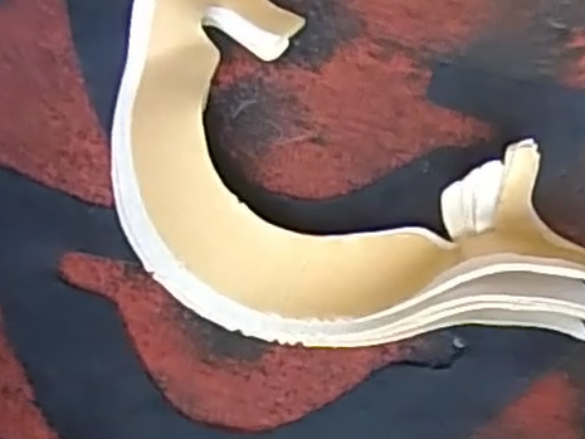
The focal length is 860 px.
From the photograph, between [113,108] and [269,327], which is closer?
[269,327]

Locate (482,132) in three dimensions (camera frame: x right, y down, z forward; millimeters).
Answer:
(84, -39, 381)

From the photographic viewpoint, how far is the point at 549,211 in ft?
1.163

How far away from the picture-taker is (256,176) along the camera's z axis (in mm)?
384

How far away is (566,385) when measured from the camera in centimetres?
32.7

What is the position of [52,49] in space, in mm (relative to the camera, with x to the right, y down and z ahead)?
(-112, -79, 425)

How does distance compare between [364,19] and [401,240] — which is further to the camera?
[364,19]

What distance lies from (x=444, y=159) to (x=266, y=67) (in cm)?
9.5

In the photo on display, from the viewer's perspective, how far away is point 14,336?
35.9 centimetres

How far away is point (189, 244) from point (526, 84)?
163 millimetres

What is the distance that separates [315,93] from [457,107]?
65mm

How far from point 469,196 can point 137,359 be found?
15.0 cm

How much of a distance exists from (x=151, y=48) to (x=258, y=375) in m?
0.157

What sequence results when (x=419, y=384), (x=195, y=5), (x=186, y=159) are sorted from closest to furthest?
1. (x=419, y=384)
2. (x=186, y=159)
3. (x=195, y=5)

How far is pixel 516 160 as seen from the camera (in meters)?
0.344

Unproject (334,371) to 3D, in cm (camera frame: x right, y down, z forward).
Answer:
(1.6, 6.0, 34.1)

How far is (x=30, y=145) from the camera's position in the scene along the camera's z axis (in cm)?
40.0

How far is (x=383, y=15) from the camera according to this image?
41.3 centimetres

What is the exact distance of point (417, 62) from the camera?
0.398 meters

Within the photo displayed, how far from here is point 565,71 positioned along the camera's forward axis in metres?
0.388

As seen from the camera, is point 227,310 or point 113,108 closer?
point 227,310

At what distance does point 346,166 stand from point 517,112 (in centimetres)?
7.8

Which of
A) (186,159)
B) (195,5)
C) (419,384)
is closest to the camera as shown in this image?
(419,384)
